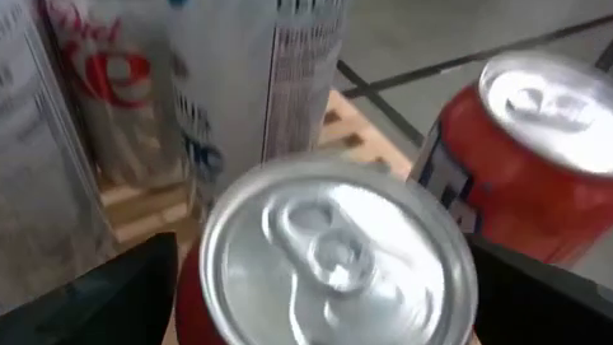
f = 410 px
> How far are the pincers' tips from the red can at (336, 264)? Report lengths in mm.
About 34 millimeters from the red can at (336, 264).
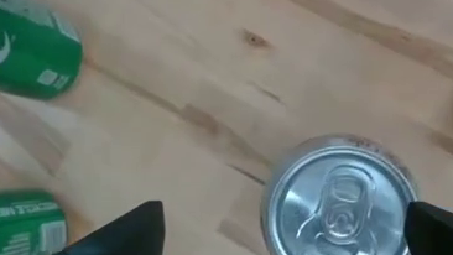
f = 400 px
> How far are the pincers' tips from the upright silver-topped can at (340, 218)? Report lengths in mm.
About 43 millimeters from the upright silver-topped can at (340, 218).
